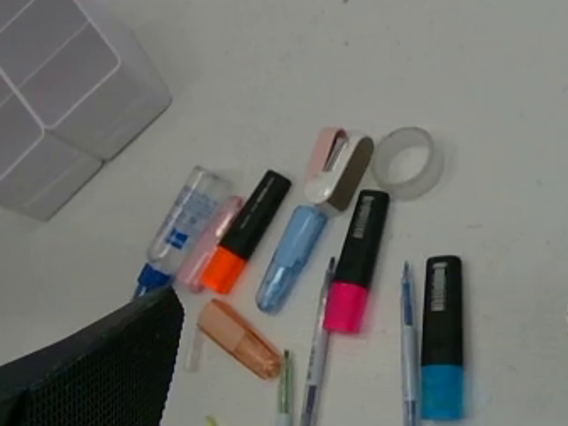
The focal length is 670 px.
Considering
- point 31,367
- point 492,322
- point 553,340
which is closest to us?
point 31,367

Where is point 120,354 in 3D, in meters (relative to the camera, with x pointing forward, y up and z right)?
(0.119, -0.024, -0.027)

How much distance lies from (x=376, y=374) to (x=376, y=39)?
274 millimetres

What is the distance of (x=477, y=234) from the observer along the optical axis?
43.8 cm

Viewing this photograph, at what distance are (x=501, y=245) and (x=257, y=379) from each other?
202 mm

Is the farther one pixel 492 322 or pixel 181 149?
pixel 181 149

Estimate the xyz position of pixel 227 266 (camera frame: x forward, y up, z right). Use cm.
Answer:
(53.2, -4.1, -4.3)

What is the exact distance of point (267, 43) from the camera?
0.62 m

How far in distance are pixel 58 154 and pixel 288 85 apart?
0.23 m

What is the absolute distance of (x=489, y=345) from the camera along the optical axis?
0.41m

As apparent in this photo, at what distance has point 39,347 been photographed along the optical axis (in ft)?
2.10

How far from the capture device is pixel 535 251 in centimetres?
41.1

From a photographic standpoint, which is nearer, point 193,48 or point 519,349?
point 519,349

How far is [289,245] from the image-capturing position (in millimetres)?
504

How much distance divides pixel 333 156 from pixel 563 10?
0.658 feet

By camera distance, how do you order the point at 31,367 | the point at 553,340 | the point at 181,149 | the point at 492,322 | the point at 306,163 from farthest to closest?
the point at 181,149 > the point at 306,163 > the point at 492,322 > the point at 553,340 > the point at 31,367

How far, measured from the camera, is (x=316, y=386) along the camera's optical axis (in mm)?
460

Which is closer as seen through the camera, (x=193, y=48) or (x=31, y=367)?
(x=31, y=367)

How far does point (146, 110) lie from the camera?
25.72 inches

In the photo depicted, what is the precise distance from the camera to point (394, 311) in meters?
0.45

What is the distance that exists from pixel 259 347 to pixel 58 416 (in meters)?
0.40

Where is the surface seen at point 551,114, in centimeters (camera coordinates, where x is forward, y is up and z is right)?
(43.8, 6.8, 18.5)

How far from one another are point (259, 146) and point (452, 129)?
0.17 meters
